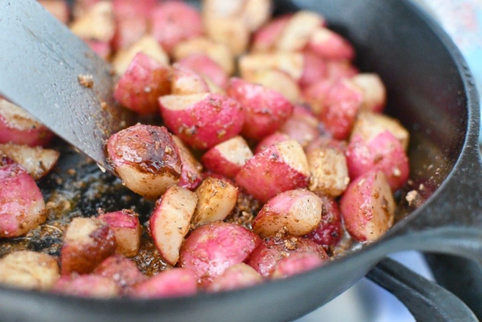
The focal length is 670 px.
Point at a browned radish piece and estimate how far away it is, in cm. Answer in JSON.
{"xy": [202, 118], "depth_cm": 22.4}
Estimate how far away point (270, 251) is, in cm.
19.9
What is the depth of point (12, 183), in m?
0.21
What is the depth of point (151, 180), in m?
0.21
